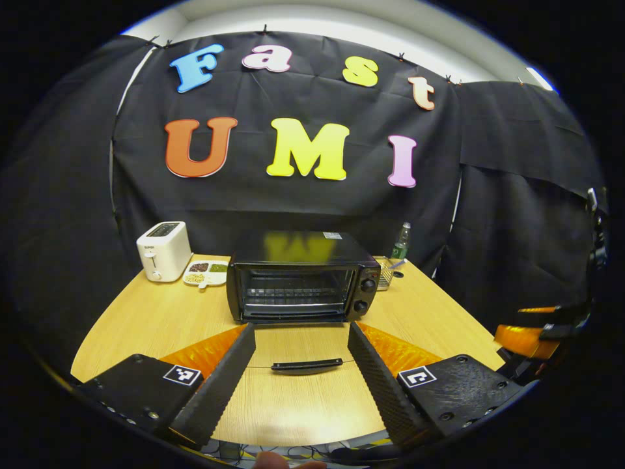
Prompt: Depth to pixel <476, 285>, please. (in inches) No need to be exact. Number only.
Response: 32

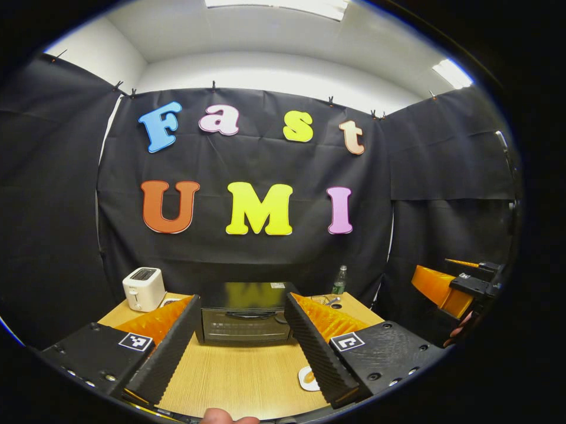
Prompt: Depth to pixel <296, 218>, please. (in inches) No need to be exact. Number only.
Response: 37

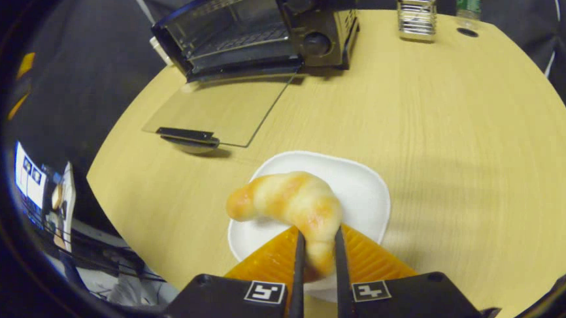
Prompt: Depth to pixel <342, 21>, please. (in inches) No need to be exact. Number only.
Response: 9

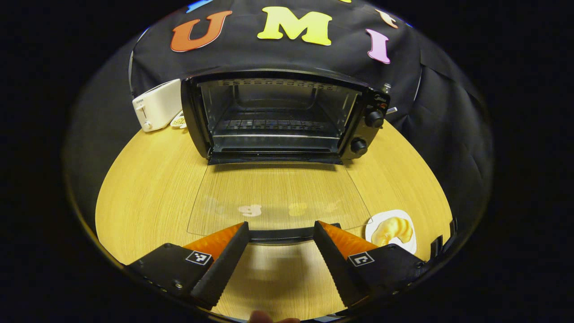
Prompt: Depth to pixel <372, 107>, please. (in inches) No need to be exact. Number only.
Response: 7

